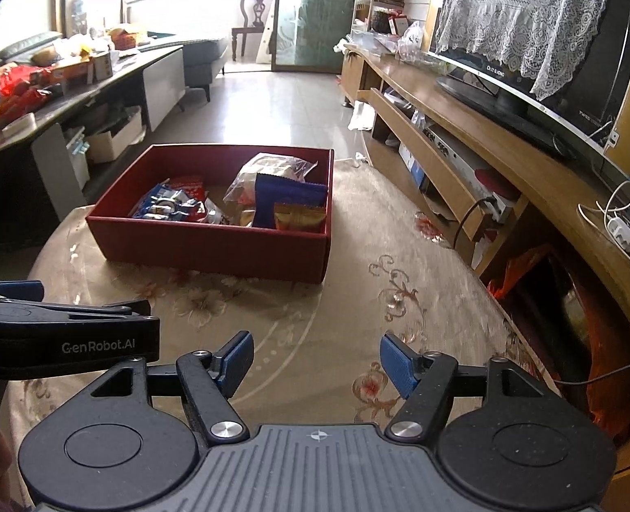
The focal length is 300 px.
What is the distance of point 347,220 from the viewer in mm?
369

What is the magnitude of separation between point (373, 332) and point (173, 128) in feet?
4.269

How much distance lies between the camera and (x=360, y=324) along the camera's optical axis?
0.273 m

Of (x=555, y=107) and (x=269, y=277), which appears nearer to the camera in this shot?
(x=269, y=277)

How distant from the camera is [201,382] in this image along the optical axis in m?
0.074

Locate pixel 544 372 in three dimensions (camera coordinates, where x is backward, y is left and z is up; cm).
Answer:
(-24.4, -24.5, -12.2)

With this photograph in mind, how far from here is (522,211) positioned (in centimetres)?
34.4

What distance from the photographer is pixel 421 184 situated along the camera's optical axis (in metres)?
0.695

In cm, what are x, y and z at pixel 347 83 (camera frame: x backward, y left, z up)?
(-131.5, -15.1, 83.1)

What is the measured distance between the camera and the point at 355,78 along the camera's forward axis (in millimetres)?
1173

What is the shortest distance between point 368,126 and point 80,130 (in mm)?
864

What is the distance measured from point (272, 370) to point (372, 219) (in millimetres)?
224

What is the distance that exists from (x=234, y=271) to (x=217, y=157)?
17.6cm

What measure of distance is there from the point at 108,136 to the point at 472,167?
87.7 cm

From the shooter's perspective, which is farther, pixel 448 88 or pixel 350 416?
pixel 448 88

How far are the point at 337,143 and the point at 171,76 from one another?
2.540 ft

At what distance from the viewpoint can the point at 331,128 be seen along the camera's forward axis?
4.071 feet

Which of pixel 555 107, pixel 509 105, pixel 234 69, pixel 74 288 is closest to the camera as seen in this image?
pixel 74 288

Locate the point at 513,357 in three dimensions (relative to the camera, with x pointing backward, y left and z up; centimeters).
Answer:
(-25.4, -20.2, -10.2)

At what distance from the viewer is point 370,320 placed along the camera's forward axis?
277 millimetres

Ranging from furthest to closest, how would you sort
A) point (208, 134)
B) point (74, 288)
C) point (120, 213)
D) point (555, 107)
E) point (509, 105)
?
point (208, 134) > point (509, 105) > point (555, 107) > point (120, 213) > point (74, 288)

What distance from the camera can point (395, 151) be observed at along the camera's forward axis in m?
0.855

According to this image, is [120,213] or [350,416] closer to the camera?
[350,416]
